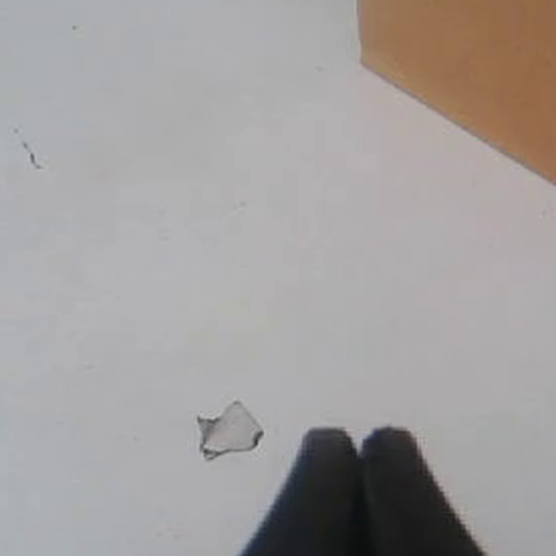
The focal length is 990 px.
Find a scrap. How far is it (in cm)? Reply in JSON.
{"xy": [230, 432], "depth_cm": 32.1}
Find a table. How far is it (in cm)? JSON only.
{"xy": [7, 303], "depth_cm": 38.7}
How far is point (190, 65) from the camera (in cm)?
52.5
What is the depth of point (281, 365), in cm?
34.2
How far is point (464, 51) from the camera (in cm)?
40.5
